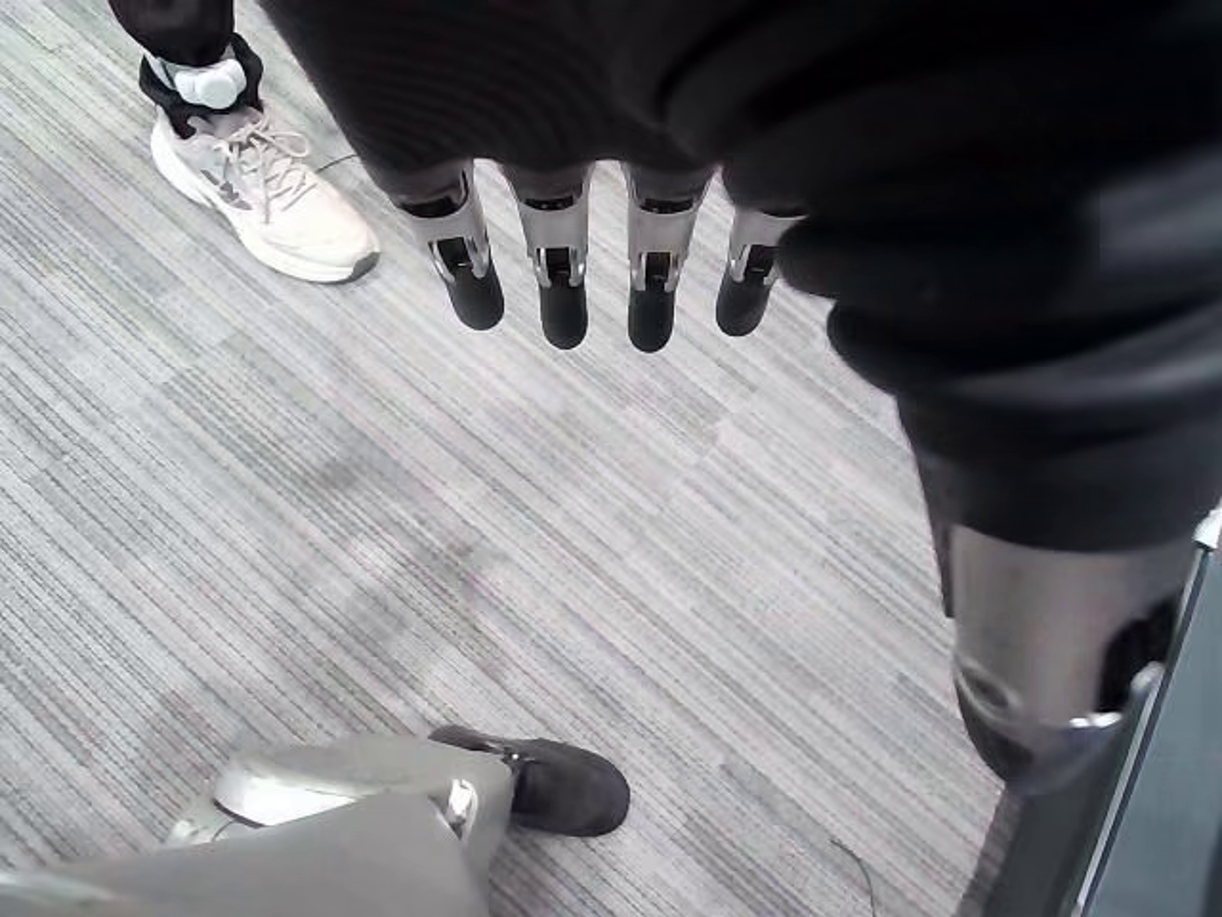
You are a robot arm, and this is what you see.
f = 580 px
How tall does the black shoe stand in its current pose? Roughly 0.044 metres
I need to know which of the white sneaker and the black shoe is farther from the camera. The white sneaker
